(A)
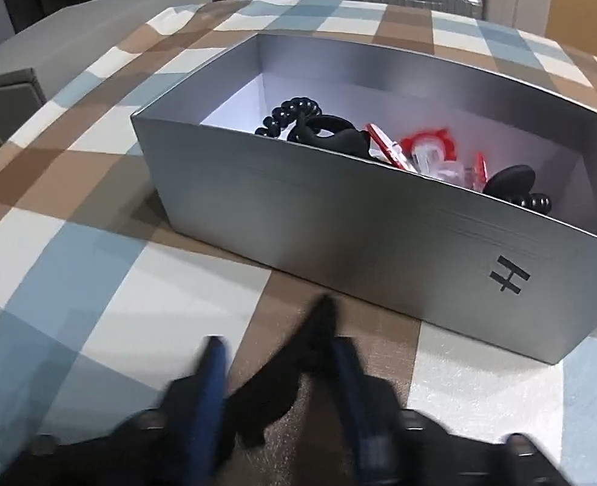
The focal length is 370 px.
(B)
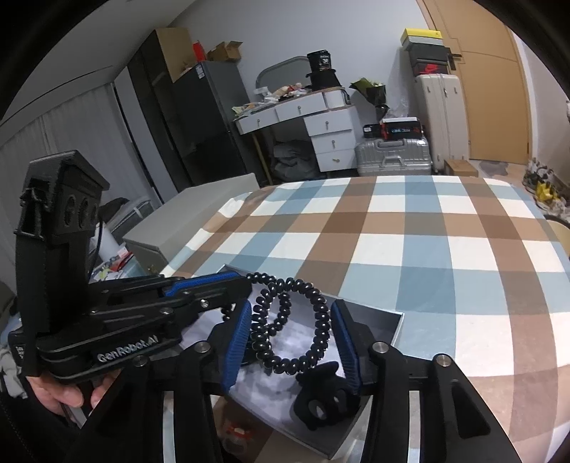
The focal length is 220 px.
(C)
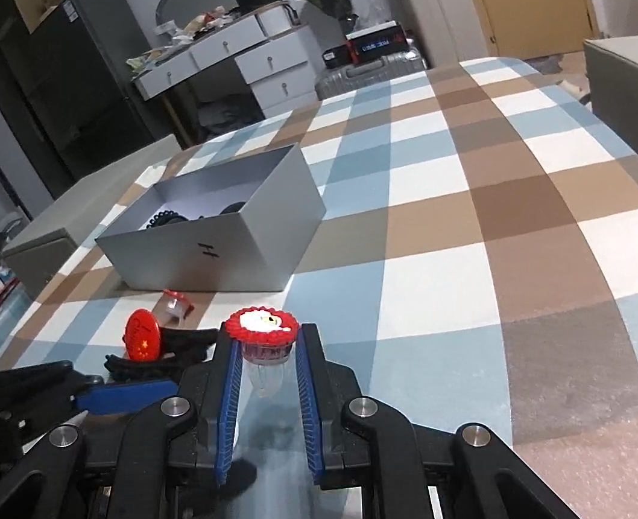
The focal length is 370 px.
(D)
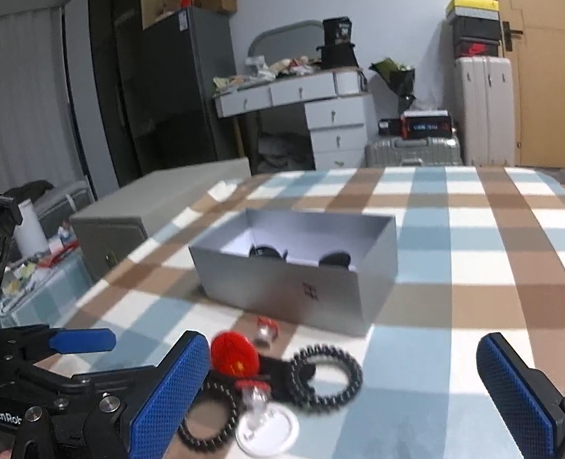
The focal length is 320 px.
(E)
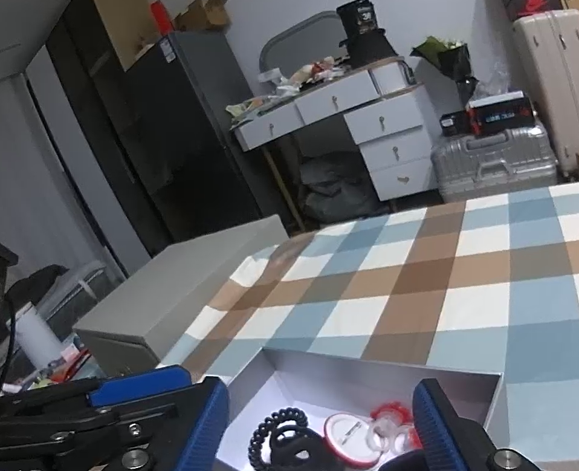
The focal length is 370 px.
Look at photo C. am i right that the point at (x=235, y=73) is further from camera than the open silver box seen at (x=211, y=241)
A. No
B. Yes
B. Yes
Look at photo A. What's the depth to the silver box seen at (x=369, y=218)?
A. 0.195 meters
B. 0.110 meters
B. 0.110 meters
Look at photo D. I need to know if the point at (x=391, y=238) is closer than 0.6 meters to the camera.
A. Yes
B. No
A. Yes
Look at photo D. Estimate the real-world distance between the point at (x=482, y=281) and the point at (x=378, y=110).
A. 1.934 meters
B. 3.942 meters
A. 1.934 meters
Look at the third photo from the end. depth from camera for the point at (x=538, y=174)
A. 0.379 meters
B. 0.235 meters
B. 0.235 meters
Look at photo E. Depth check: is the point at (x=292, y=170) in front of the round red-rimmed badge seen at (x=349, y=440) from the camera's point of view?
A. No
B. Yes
A. No
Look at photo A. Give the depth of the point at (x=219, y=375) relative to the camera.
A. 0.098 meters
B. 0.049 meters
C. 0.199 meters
A. 0.098 meters
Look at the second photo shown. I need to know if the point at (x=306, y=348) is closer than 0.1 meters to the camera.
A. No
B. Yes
A. No
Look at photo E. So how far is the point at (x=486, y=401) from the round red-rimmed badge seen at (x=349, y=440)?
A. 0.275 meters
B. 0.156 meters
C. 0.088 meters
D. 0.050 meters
C. 0.088 meters
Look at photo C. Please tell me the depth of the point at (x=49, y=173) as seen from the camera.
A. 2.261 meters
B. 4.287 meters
A. 2.261 meters
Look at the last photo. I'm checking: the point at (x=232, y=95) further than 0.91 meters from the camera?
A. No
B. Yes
B. Yes
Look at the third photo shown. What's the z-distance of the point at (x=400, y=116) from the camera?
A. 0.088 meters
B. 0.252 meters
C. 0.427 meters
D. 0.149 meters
C. 0.427 meters
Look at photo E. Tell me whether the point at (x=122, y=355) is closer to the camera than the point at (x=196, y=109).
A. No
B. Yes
B. Yes
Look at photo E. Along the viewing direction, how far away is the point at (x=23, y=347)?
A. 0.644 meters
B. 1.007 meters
B. 1.007 meters
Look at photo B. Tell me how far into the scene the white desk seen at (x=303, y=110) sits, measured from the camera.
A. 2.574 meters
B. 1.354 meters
B. 1.354 meters
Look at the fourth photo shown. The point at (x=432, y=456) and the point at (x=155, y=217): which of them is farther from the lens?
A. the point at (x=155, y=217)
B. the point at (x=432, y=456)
A. the point at (x=155, y=217)
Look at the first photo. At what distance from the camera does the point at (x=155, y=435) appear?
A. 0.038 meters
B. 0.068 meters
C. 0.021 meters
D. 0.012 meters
B. 0.068 meters
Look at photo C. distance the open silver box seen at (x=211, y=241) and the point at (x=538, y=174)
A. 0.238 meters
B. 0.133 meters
A. 0.238 meters
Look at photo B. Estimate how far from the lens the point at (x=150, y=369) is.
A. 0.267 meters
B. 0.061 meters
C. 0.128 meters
B. 0.061 meters
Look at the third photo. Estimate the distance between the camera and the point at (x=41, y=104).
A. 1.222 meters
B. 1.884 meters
B. 1.884 meters
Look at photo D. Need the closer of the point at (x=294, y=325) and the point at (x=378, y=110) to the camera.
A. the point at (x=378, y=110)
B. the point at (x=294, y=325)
B. the point at (x=294, y=325)
